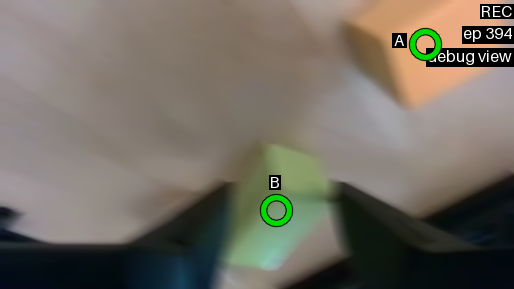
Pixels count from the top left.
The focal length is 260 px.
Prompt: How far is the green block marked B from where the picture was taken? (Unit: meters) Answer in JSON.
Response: {"result_m": 0.109}

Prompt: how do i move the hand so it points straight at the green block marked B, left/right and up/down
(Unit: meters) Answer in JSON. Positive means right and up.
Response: {"right_m": -0.003, "up_m": -0.007}

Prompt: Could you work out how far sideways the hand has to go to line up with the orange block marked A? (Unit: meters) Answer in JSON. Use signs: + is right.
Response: {"right_m": 0.038}

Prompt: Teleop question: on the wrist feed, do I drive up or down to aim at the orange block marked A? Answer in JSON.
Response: {"result": "up"}

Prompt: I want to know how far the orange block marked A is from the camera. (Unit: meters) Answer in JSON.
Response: {"result_m": 0.075}

